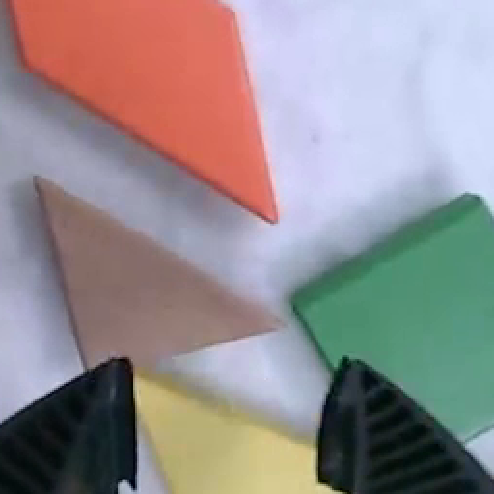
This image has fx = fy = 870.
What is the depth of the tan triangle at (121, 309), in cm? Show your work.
Physical size ≈ 2.3 cm
Endpoints: (88, 365), (160, 246)
Apparent size = √((160 − 88)² + (365 − 246)²) = 139 px
Depth = focal length × physical size ÷ apparent size = 870 × 2.3 ÷ 139 = 14.4 cm
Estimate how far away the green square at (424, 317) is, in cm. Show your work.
Physical size ≈ 3.6 cm
Endpoints: (381, 242), (489, 429)
Apparent size = √((489 − 381)² + (429 − 242)²) = 216 px
Depth = focal length × physical size ÷ apparent size = 870 × 3.6 ÷ 216 = 14.5 cm
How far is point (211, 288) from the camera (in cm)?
14.5
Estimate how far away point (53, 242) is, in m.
0.145
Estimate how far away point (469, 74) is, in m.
0.146
